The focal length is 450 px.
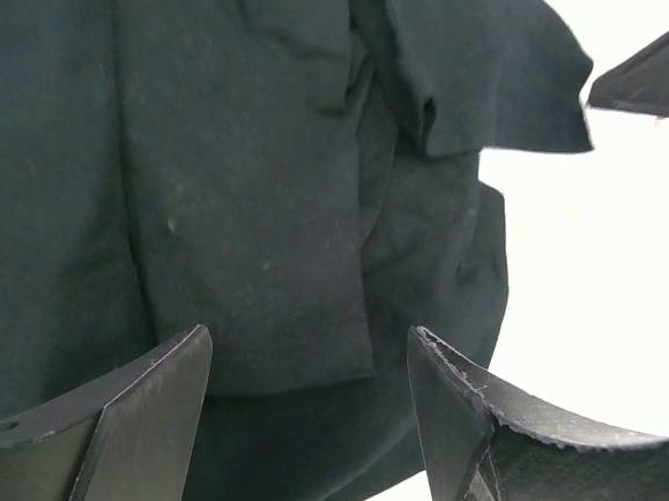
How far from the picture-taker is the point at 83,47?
0.497 ft

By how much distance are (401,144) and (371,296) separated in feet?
0.24

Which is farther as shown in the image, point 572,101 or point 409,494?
point 572,101

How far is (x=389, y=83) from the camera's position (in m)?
0.20

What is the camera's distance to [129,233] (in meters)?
0.16

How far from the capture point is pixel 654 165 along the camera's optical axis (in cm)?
29.6

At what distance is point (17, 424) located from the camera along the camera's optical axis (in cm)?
7.2

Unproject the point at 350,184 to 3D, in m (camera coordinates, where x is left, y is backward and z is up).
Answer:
(-0.007, -0.191, 0.028)

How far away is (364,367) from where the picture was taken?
0.589 feet

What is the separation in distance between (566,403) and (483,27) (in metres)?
0.20

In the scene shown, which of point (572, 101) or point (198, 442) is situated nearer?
point (198, 442)

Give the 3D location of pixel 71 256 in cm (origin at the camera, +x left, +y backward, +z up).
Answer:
(8.5, -14.4, -0.2)

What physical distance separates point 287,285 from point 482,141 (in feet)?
0.40

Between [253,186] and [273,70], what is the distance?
1.97 inches

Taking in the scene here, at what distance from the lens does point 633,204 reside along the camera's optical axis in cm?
28.3

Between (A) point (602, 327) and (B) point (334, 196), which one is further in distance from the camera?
(A) point (602, 327)

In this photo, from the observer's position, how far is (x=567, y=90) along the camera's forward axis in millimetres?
268

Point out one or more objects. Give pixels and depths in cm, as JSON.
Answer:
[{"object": "shirt", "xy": [245, 212], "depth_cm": 16.9}]
